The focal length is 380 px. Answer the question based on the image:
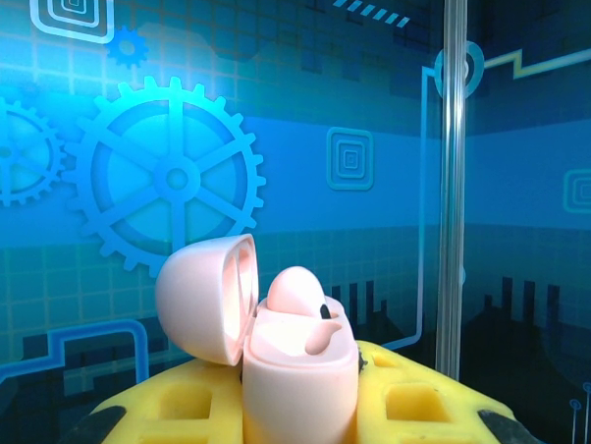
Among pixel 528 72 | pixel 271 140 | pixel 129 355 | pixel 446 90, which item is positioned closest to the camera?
pixel 129 355

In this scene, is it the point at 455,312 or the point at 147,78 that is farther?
the point at 455,312

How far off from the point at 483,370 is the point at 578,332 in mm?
222

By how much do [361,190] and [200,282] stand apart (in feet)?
2.319

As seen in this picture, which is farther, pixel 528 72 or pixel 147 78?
pixel 528 72

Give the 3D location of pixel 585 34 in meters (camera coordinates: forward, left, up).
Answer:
(0.651, -0.495, 0.319)

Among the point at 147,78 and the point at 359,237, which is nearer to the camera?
the point at 147,78

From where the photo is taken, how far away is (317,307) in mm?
83

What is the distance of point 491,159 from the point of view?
80.0 cm

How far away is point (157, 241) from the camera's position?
550 mm

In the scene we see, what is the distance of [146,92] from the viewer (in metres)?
0.534

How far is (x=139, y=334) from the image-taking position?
0.539 metres

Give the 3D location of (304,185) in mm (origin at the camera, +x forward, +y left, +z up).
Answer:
(682, -17, 65)

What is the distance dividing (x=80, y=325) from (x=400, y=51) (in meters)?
0.757

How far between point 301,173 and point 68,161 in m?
0.358

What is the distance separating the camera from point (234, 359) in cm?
6.5

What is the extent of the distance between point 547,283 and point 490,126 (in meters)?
0.334

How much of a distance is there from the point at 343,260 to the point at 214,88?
38.1 centimetres

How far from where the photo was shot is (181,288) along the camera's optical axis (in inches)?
2.57

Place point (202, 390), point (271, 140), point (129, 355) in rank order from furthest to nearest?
1. point (271, 140)
2. point (129, 355)
3. point (202, 390)

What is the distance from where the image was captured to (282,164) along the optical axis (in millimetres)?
656

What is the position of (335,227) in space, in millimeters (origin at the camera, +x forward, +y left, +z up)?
(720, -75, -10)

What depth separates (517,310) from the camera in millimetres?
762
